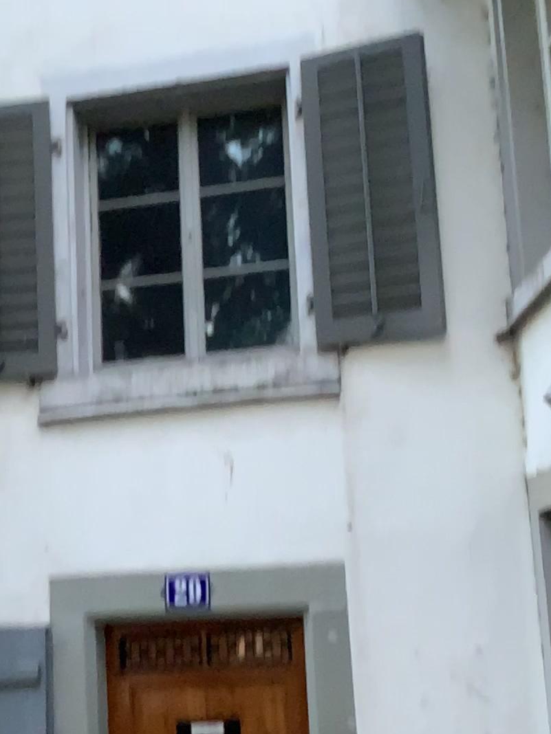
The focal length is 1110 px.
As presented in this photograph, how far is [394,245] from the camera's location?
4.93 m

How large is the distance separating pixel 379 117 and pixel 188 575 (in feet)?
7.25

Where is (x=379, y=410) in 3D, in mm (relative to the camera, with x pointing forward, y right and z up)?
(4821, 447, -191)

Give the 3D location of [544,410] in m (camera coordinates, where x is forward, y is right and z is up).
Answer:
(4.37, 1.04, -0.17)

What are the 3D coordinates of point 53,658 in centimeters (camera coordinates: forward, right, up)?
(486, -100, -131)

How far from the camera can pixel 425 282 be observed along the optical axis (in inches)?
193

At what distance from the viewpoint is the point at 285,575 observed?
188 inches

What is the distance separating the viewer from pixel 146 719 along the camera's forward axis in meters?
4.85

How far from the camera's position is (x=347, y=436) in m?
4.82

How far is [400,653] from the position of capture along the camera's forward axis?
181 inches

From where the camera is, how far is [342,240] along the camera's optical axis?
4.98m

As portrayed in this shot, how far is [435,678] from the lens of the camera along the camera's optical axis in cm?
456

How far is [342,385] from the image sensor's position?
16.0 ft
